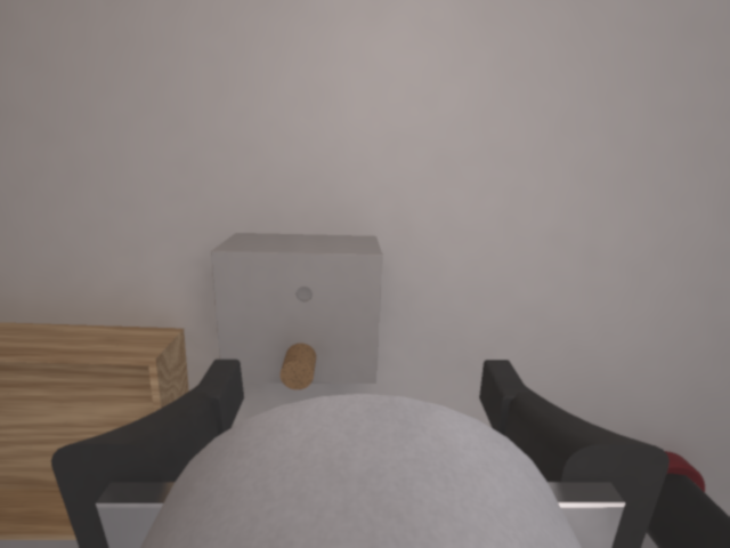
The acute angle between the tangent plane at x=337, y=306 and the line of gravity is 90°.
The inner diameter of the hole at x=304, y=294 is 12 millimeters.
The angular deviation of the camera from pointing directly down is 17°.
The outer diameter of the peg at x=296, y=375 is 23 millimeters.
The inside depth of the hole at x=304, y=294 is 4 millimeters.
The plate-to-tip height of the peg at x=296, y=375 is 26 millimeters.
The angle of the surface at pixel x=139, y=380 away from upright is 90°.
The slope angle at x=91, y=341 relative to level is 90°.
